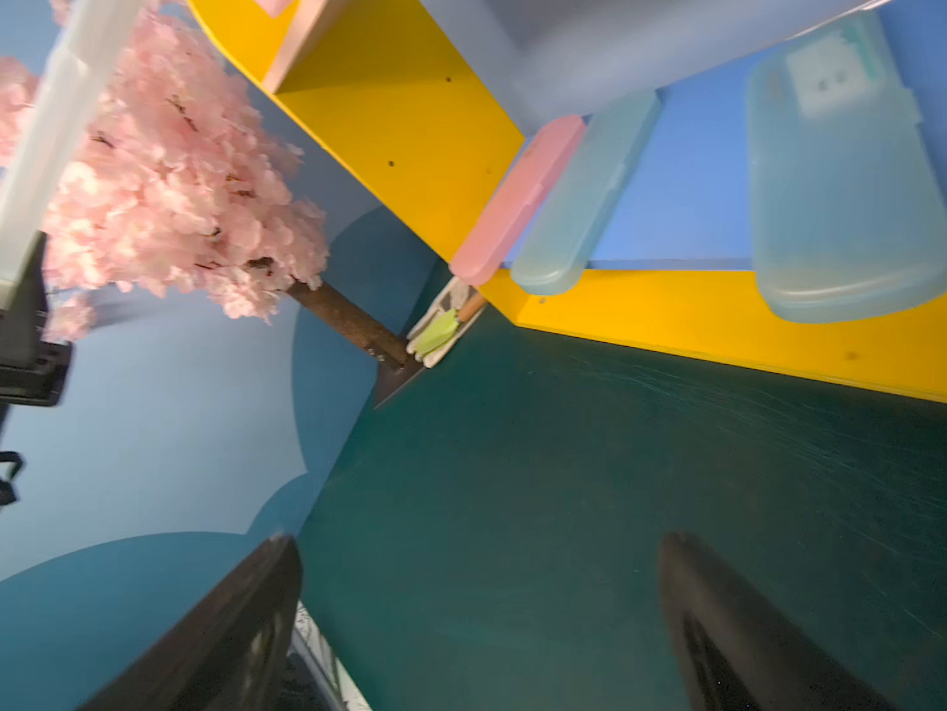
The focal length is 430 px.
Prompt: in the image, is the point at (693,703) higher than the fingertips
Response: No.

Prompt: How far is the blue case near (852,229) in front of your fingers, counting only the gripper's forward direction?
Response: Estimated 148 mm.

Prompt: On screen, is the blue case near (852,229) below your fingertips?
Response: No.

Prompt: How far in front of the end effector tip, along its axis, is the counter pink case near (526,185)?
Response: Still 428 mm.

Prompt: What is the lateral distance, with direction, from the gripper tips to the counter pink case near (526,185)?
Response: Estimate: 55 mm right.

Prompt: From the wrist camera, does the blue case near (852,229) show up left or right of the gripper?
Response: Right for the blue case near (852,229).

